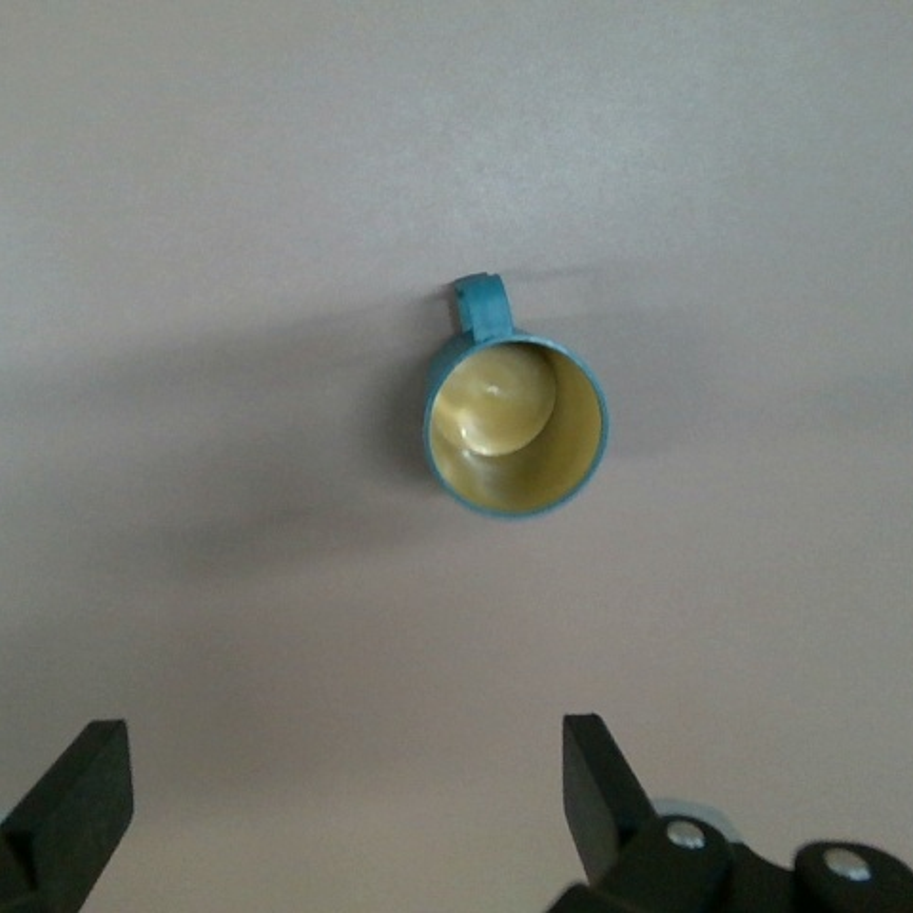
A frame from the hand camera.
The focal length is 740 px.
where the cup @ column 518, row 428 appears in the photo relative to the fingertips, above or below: Above.
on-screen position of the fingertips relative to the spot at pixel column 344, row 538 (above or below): Below.
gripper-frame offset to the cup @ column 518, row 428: Right 81 mm; up 47 mm; forward 257 mm.
